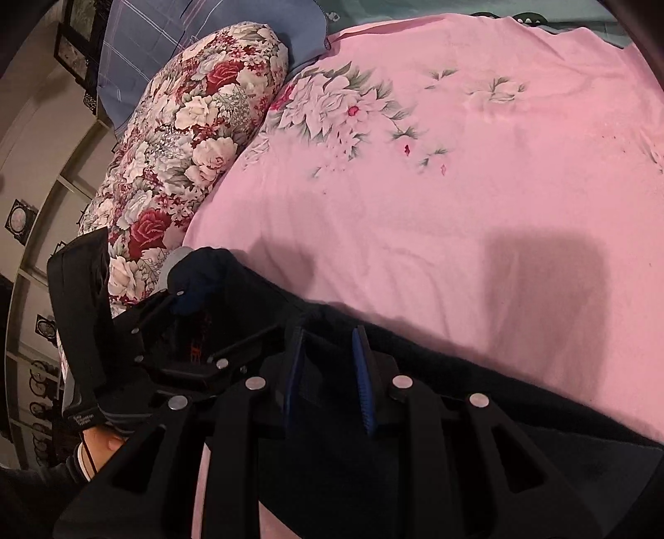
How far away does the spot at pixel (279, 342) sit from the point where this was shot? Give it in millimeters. Roughly 157 millimeters.
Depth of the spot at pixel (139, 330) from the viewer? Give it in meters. Roughly 0.144 meters.
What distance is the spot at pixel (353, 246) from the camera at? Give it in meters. Roughly 0.184 meters.
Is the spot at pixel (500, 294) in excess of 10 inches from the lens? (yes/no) No.
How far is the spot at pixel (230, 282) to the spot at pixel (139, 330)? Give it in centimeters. Roughly 9.6 centimeters.
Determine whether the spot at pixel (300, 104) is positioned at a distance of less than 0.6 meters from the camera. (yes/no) Yes.
